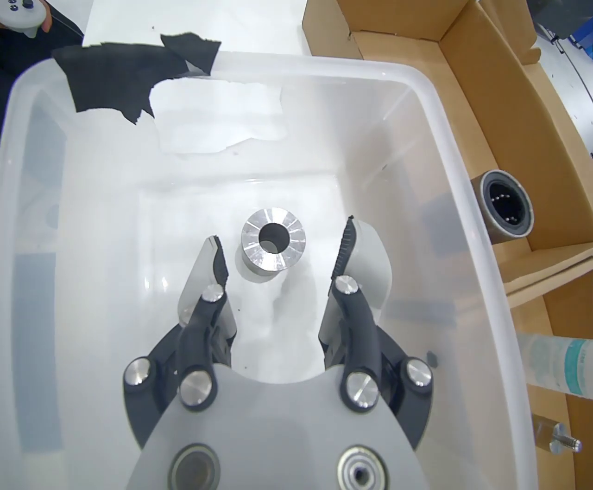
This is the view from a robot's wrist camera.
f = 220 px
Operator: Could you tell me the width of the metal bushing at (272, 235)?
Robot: approx. 37 millimetres
